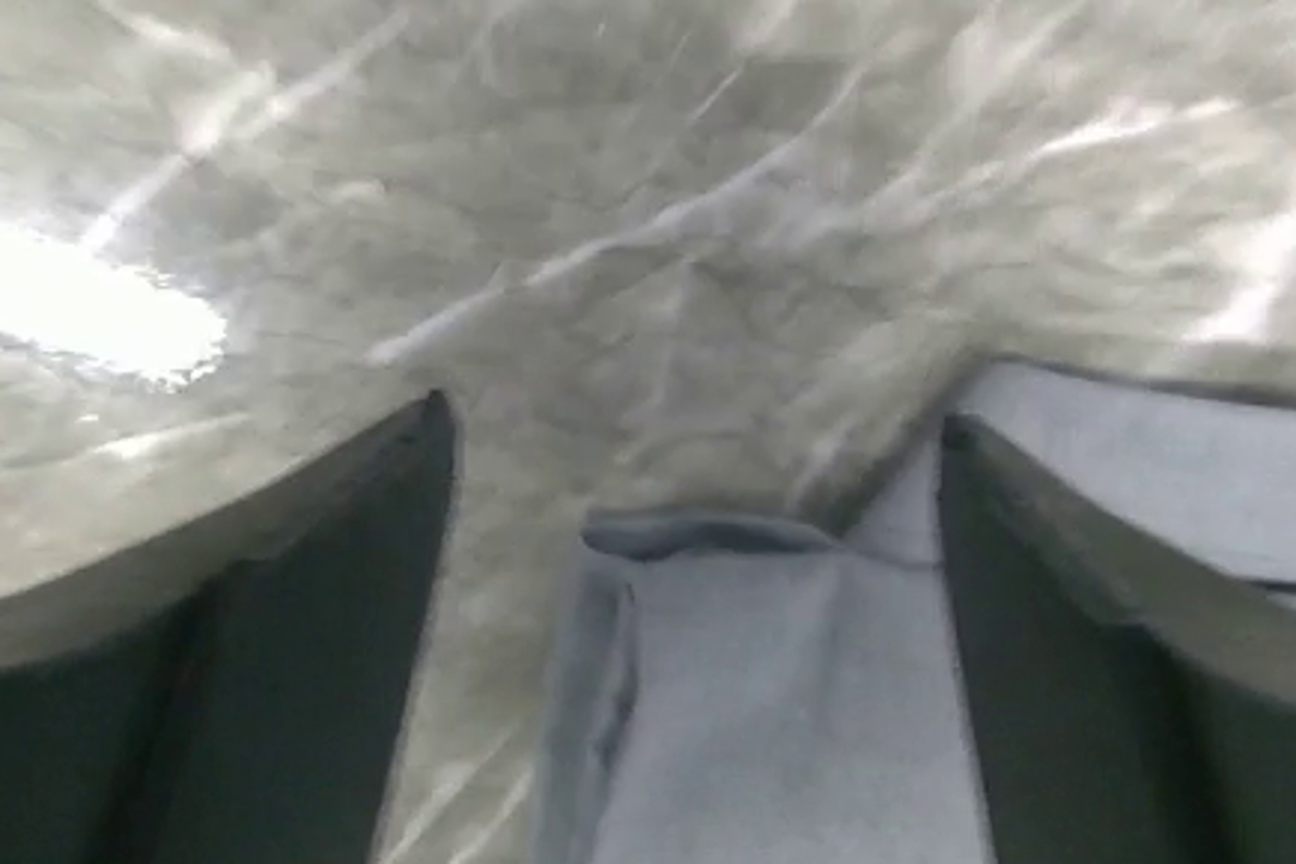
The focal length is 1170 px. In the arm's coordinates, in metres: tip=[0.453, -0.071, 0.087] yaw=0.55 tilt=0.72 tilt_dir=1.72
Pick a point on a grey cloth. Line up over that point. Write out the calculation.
Grey cloth: at (758, 799)
Going straight down, the gripper lands at: (592, 318)
Error right in the image ≈ 0.027 m
Error up in the image ≈ -0.093 m
Image right, in the arm's axes = (cos(yaw), sin(yaw)) = (cos(0.55), sin(0.55)) = (0.853, 0.523)
Image up, in the arm's axes = (-sin(yaw), cos(yaw)) = (-0.523, 0.853)
Move = error right × image right + error up × image up = 0.027 × (0.853, 0.523) + (-0.093) × (-0.523, 0.853) = (0.072, -0.065) m
New position = tip + move = (0.453, -0.071) + (0.072, -0.065) = (0.525, -0.136) m
Length of the move = √(0.072² + (-0.065)²) = 0.097 m
Already lined up (within 0.02 m)? 0.097 ≥ 0.02, so no
